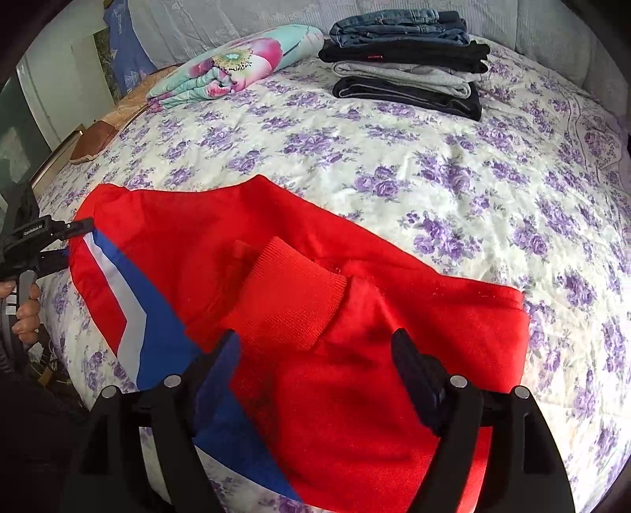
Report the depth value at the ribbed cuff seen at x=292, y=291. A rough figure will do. Approximately 0.14 m.
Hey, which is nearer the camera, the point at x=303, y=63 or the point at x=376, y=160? It looks like the point at x=376, y=160 is nearer.
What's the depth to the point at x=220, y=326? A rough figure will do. It's about 0.14 m away.
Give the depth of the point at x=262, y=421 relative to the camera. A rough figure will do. Close to 0.11 m.
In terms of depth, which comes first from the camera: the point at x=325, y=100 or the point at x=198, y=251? The nearer one is the point at x=198, y=251.
